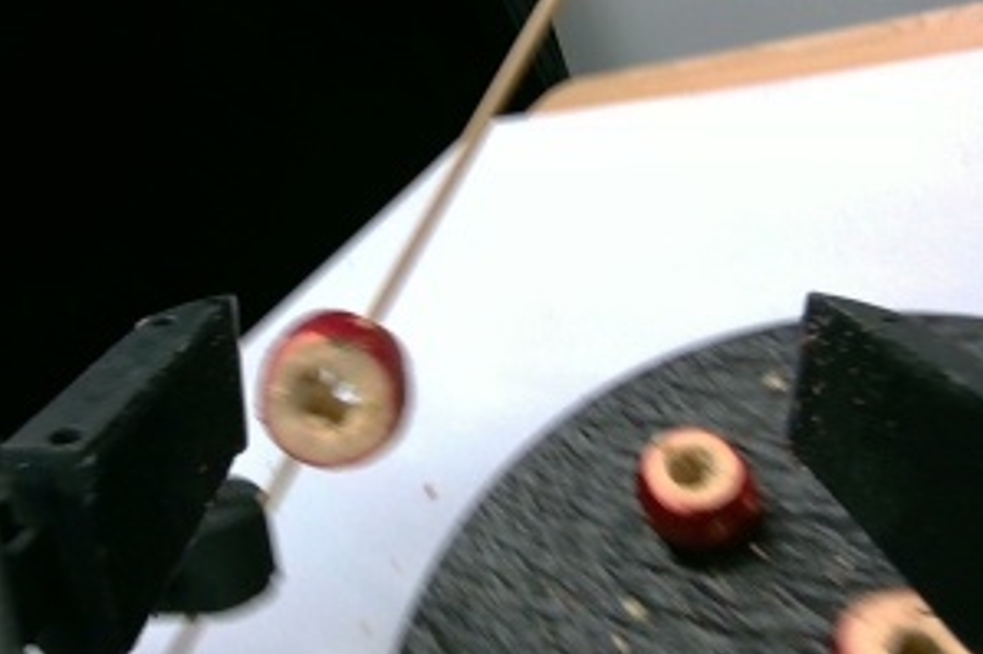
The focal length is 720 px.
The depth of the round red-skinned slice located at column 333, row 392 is 0.133 metres.
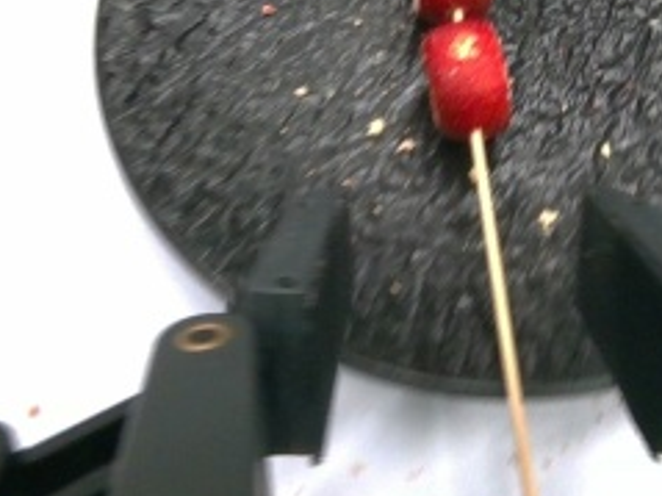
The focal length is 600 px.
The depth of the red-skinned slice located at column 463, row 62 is 0.141 metres.
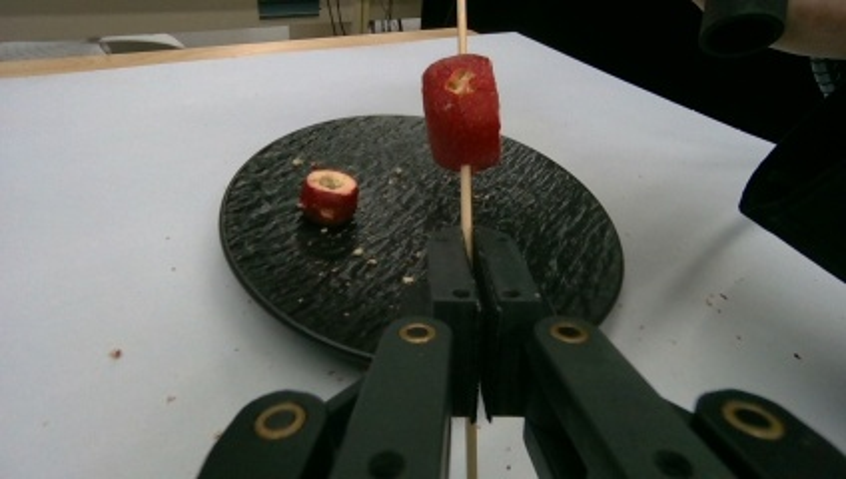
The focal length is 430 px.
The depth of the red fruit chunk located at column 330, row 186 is 0.227 metres.
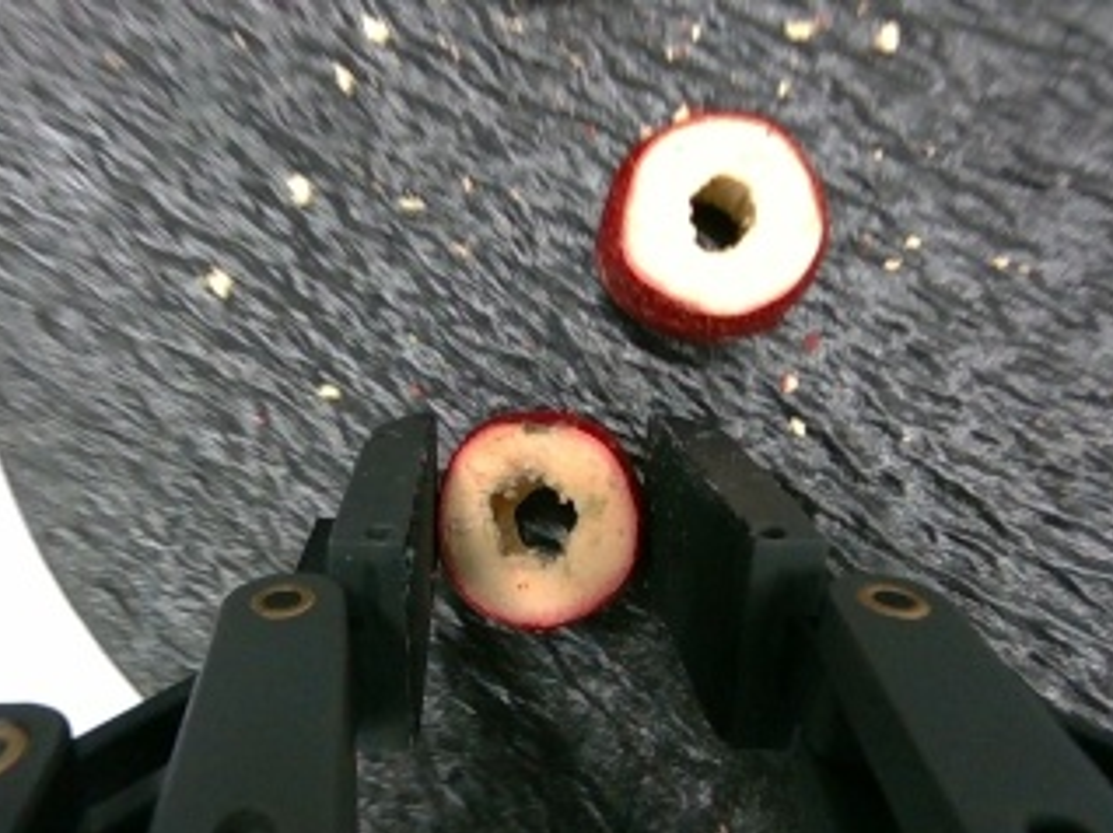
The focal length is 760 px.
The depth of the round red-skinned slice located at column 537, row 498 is 0.093 metres.
